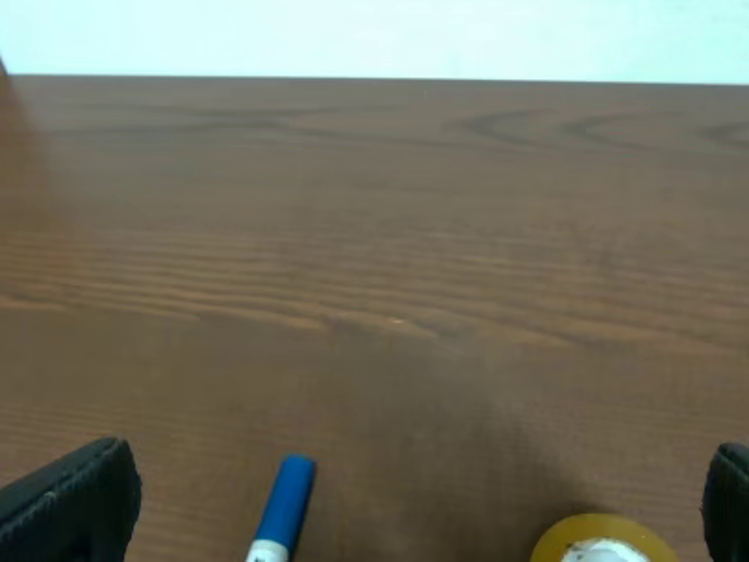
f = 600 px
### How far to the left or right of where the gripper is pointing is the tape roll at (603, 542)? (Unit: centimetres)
7.0 cm to the right

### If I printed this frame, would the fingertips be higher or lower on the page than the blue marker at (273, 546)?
higher

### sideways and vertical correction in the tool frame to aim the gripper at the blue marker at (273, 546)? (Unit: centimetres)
5.2 cm to the left and 12.3 cm down

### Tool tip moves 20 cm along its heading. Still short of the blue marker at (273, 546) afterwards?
no

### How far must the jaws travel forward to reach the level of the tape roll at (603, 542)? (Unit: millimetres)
81 mm

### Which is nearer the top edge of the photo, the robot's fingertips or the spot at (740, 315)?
the spot at (740, 315)

